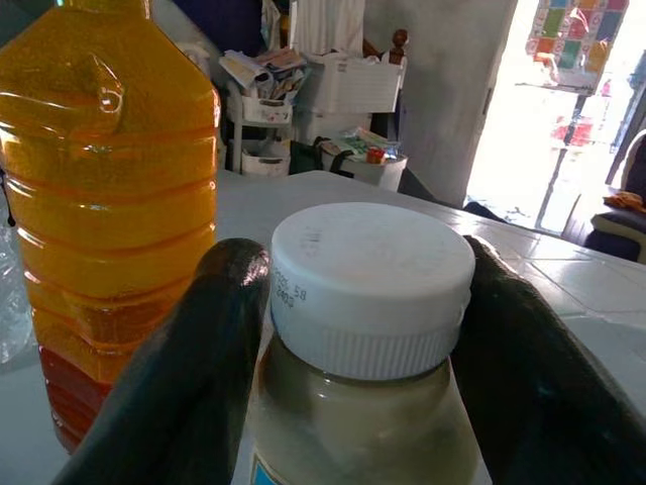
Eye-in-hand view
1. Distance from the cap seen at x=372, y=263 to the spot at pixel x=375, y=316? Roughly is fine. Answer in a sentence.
A straight line from the spot at pixel x=375, y=316 to the cap seen at x=372, y=263 would be 1cm long.
